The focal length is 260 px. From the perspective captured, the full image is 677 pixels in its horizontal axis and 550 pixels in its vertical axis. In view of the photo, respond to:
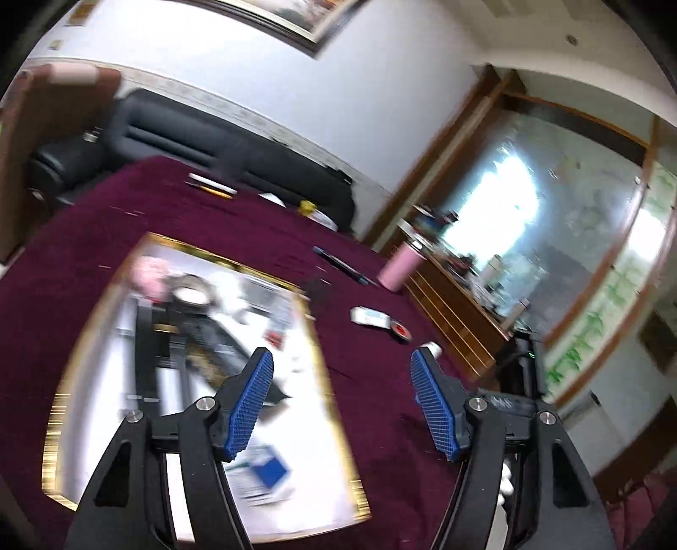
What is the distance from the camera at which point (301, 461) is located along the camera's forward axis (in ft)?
0.625

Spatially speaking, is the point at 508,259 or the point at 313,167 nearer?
the point at 508,259

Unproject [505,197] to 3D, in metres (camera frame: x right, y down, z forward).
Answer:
(0.927, -0.482, 1.168)

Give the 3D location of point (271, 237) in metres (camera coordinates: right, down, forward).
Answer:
(-0.146, -0.101, 0.537)

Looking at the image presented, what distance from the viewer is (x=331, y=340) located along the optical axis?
374 millimetres

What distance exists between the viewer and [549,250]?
916mm

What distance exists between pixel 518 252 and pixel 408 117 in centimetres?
122.9

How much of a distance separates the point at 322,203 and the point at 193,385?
1.535 meters

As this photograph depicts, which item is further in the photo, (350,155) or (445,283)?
(350,155)

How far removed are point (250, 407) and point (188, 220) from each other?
0.414m

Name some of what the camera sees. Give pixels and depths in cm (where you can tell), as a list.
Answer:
- table (237, 224): 48.7 cm
- small white jar (433, 348)
- wooden cabinet (457, 313): 111.0 cm
- round red-topped tin (400, 331): 52.2 cm
- black sofa (191, 140): 106.1 cm
- pink tumbler (402, 265): 69.8 cm

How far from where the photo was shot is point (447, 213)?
4.499 ft

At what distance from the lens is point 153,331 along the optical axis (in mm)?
195

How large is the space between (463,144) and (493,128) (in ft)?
0.910

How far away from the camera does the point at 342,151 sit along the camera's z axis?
1.628 metres

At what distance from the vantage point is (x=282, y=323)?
11.52 inches

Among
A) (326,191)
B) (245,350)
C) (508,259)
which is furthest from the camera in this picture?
(326,191)

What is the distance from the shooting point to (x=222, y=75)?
41.61 inches
